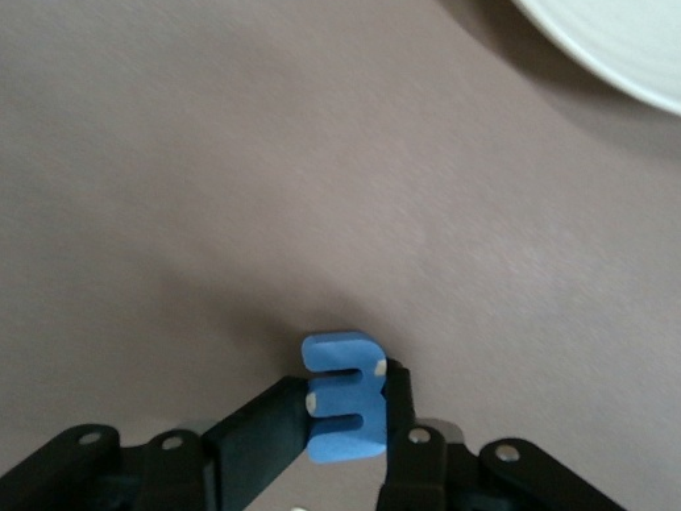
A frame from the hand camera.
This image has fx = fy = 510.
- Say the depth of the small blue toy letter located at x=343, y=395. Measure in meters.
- 0.146 meters
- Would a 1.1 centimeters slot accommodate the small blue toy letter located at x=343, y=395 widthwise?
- No
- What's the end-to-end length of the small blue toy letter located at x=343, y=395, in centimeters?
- 3.7 centimeters
